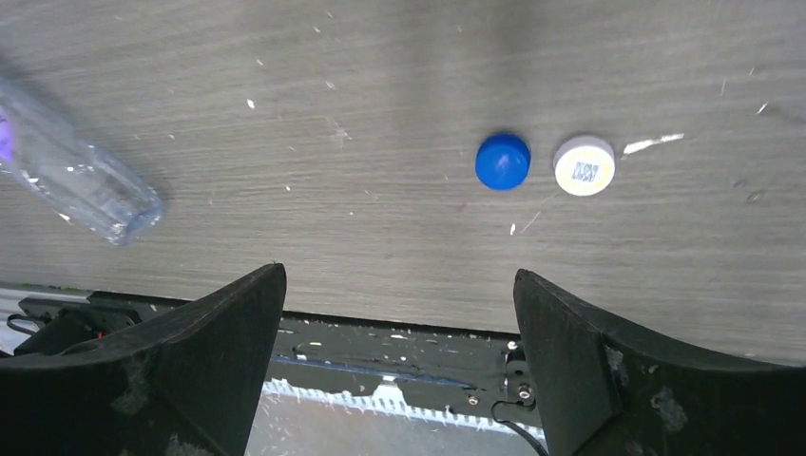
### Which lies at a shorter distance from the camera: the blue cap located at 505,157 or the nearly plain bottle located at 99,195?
It looks like the blue cap is nearer.

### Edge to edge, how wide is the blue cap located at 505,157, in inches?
Something like 1 in.

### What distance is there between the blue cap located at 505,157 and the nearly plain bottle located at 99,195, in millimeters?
About 292 mm, straight-line.

